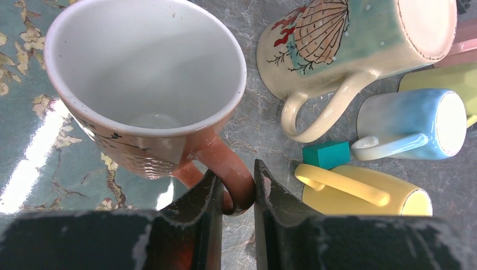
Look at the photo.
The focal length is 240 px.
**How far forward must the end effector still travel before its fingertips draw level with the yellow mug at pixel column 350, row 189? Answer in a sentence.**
That'd be 2.0 cm.

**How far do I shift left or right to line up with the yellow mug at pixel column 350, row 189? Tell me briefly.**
Close to 9.9 cm to the right.

